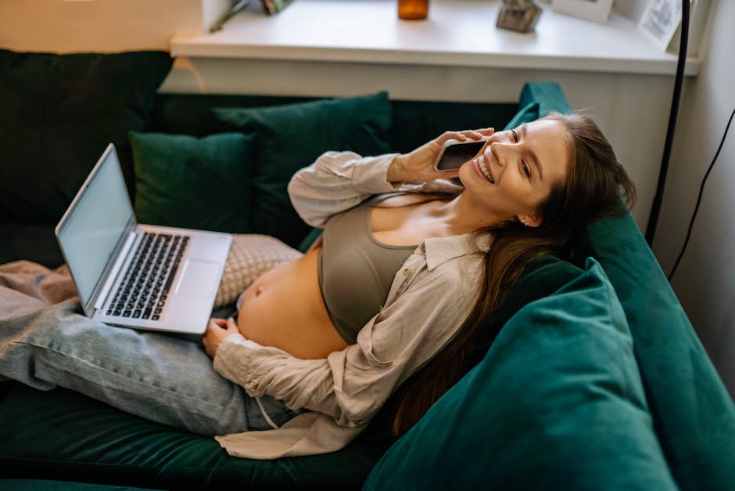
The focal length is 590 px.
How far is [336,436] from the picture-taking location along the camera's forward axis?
1201 mm

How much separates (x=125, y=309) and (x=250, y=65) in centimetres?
96

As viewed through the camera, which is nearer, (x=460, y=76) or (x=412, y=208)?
(x=412, y=208)

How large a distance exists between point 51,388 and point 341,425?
60 cm

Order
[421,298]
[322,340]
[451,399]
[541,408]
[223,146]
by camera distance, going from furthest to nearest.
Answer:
[223,146] > [322,340] > [421,298] > [451,399] > [541,408]

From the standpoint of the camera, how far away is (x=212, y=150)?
1724 mm

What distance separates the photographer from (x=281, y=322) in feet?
4.42

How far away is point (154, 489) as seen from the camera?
112 cm

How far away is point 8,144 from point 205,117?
575 mm

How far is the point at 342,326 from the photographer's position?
128 cm

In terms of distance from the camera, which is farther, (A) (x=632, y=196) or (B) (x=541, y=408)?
(A) (x=632, y=196)

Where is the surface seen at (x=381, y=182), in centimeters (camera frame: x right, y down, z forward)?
(3, -15, 138)

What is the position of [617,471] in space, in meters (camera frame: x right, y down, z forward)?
(0.26, 0.23, 0.60)

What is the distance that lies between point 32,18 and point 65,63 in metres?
0.25

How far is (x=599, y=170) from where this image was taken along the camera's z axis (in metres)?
1.13

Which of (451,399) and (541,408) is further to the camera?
(451,399)

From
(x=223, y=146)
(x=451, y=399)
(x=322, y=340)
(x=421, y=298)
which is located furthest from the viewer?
(x=223, y=146)

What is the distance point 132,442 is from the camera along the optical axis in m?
1.17

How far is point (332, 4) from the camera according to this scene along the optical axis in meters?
2.22

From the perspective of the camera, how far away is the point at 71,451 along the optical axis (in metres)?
1.14

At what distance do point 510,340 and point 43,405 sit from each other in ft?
3.13

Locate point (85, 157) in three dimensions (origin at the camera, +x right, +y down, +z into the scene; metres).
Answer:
(-0.85, -0.27, 1.78)

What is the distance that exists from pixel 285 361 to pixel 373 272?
0.27m
